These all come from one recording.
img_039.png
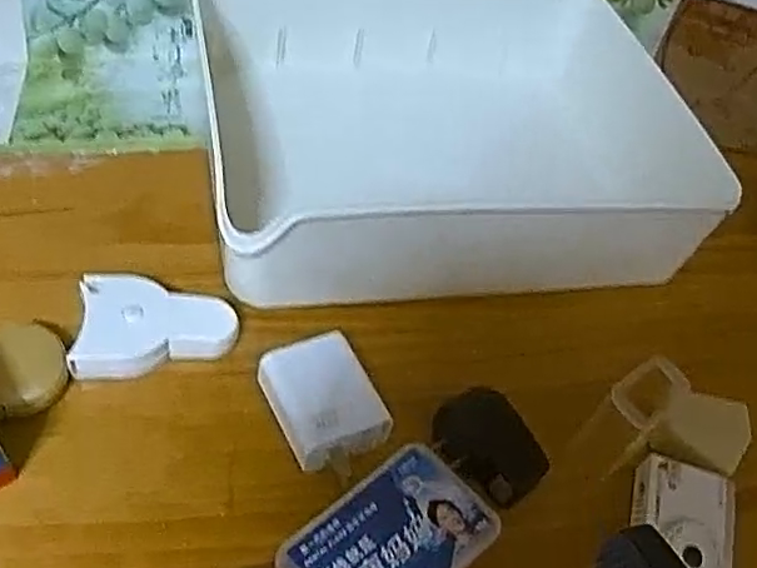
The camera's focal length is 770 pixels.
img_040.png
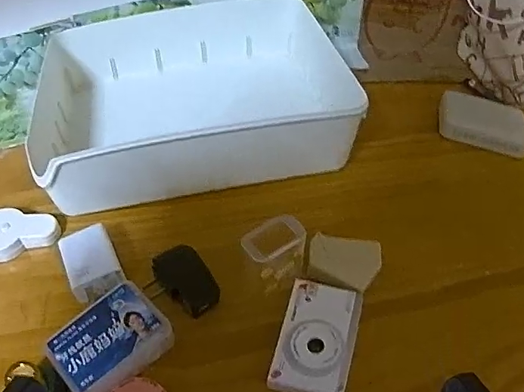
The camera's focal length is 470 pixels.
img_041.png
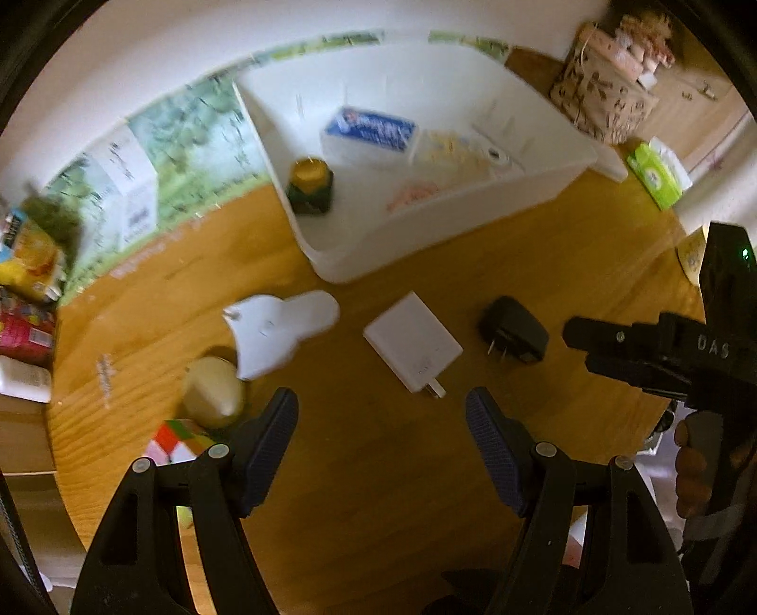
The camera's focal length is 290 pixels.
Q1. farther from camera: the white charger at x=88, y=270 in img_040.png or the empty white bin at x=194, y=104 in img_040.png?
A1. the empty white bin

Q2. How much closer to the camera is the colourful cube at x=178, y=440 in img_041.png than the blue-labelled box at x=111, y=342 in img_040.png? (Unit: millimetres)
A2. 192mm

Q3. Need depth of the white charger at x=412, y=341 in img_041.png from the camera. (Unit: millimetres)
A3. around 193mm

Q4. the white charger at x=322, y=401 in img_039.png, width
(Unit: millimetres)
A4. around 51mm

